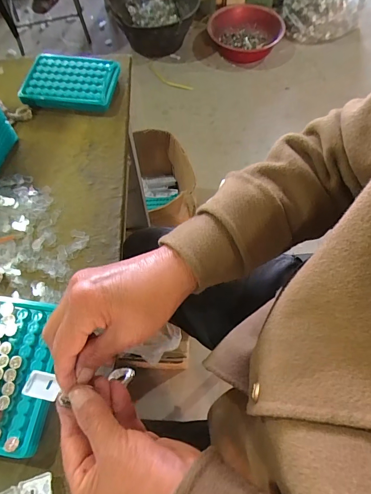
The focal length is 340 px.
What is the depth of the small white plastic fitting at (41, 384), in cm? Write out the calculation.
Edge pixels: (25, 382), (60, 390)
Actual span ≈ 2.8 cm
Span in pixels = sqrt((60 - 25)^2 + (390 - 382)^2) = 36 px
Depth = focal length * actual span / span in pixels = 340 * 2.8 / 36 = 26.4 cm
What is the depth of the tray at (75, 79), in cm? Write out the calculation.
Edge pixels: (24, 79), (116, 87)
Actual span ≈ 13.8 cm
Span in pixels = sqrt((116 - 24)^2 + (87 - 79)^2) = 92 px
Depth = focal length * actual span / span in pixels = 340 * 13.8 / 92 = 51.0 cm
